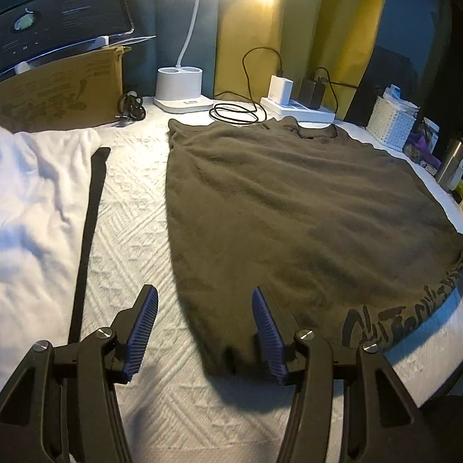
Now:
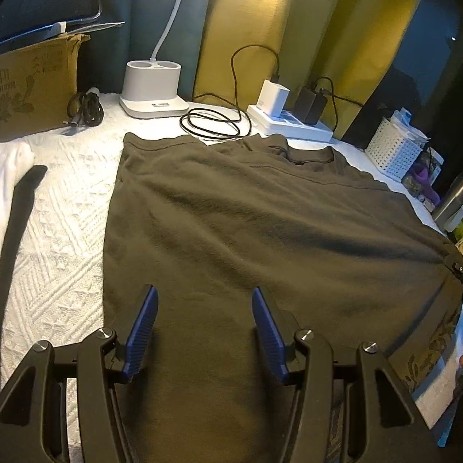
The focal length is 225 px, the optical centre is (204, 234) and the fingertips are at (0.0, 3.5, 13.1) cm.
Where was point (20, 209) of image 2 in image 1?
[97, 174]
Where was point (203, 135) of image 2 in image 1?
[230, 122]
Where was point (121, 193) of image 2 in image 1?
[174, 156]
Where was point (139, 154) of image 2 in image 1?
[182, 133]
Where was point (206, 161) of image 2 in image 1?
[238, 136]
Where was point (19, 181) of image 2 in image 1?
[93, 153]
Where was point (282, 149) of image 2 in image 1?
[294, 127]
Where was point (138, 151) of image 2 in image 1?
[181, 131]
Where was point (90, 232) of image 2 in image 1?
[162, 185]
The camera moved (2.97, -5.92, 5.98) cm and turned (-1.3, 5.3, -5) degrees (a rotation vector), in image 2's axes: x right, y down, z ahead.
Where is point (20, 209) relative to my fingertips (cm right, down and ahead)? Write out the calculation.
Same point in image 1: (97, 174)
Lens distortion: too large to triangulate
Depth ≈ 14.4 cm
Right of the camera ≈ -15.9 cm
Down from the camera ≈ -2.1 cm
From the fingertips = (right, down, depth) - fingertips = (-15.9, -2.1, 14.4) - (0.0, 3.5, 13.1) = (-15.9, -5.6, 1.3) cm
Between the fingers? no
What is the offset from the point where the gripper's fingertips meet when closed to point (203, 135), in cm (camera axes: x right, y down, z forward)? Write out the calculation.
Same point in image 1: (230, 122)
Lens distortion: too large to triangulate
Depth ≈ 27.5 cm
Right of the camera ≈ -0.2 cm
Down from the camera ≈ -13.0 cm
From the fingertips = (right, down, depth) - fingertips = (-0.2, -13.0, 27.5) - (0.0, 3.5, 13.1) = (-0.2, -16.5, 14.4) cm
Between the fingers? no
